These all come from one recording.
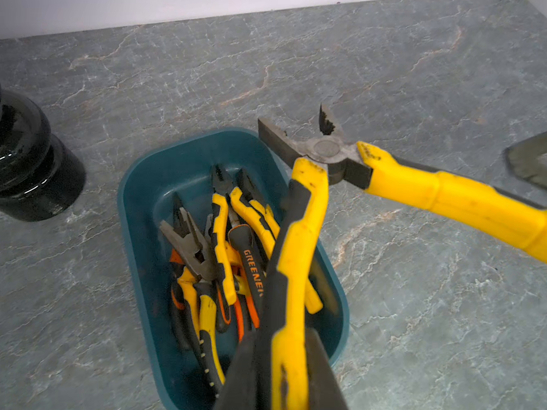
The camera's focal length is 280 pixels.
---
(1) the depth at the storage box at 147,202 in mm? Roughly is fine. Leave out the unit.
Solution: 312
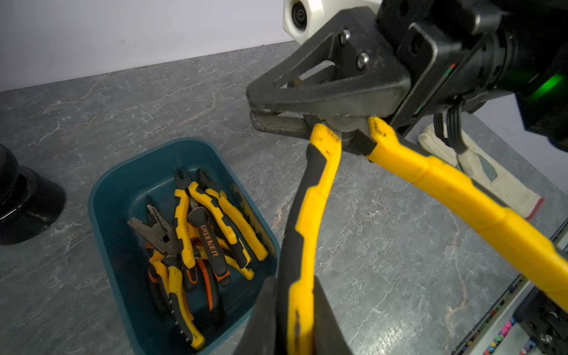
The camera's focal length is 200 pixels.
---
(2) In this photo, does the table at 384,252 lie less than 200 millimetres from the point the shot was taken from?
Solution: no
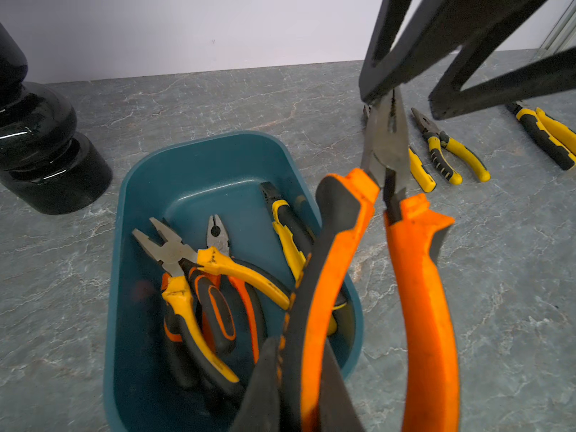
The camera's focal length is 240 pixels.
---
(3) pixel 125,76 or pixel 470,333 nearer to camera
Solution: pixel 470,333
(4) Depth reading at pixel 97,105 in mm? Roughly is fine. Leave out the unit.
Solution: 419
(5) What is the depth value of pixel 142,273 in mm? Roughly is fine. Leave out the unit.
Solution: 211
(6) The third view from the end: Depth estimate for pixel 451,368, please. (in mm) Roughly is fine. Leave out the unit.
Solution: 295
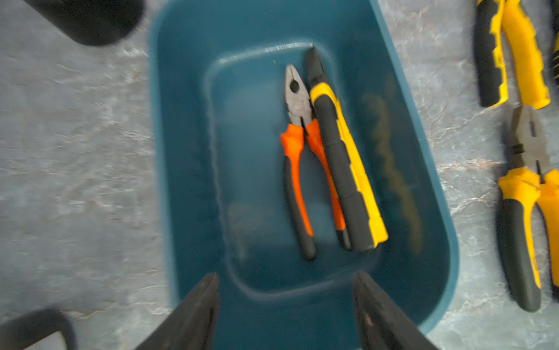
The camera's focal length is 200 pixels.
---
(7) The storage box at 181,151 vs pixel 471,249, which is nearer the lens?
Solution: storage box at 181,151
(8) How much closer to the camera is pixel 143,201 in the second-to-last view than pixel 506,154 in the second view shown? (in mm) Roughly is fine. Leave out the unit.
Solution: 223
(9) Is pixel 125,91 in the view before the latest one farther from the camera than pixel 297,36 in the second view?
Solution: yes
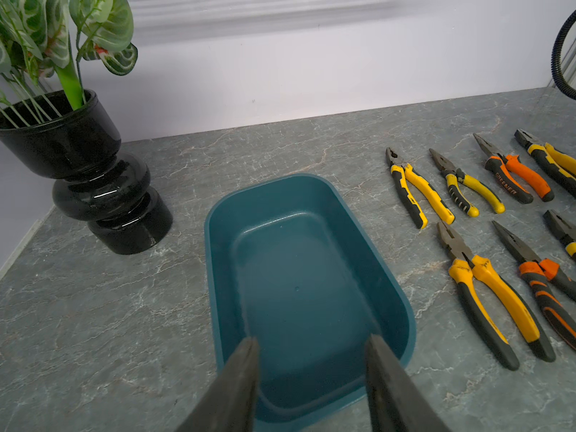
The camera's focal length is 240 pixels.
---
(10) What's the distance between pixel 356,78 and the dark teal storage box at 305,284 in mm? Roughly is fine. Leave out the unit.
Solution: 470
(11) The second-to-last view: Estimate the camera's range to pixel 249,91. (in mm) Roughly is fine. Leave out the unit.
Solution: 196
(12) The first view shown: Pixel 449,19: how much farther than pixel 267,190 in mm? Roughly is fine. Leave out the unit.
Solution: 185
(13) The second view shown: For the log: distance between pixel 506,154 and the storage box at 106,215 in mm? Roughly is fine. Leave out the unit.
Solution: 787
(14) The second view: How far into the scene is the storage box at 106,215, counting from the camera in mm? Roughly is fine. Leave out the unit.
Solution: 250
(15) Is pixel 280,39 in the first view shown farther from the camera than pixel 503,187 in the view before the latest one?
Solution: yes
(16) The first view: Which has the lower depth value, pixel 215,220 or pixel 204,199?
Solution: pixel 215,220
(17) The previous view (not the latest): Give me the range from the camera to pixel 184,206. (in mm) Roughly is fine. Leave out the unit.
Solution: 133
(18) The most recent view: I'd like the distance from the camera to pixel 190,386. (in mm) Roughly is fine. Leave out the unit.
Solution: 250
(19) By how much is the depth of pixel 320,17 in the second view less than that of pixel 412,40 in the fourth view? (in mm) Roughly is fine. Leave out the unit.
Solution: 64
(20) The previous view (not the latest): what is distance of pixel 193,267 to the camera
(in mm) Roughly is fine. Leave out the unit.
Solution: 127
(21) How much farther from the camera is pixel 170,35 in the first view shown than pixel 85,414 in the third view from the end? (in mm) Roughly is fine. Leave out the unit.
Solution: 266
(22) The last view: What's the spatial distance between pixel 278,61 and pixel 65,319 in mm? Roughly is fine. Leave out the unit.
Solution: 532
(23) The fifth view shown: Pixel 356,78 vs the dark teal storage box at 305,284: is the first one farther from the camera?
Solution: yes
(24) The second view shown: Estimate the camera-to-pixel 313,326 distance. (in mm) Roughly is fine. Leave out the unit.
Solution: 64
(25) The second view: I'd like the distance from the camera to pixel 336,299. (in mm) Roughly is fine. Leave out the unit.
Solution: 284
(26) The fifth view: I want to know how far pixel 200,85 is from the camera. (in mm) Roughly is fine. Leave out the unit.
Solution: 539
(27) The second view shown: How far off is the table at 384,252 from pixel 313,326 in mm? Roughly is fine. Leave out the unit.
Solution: 309
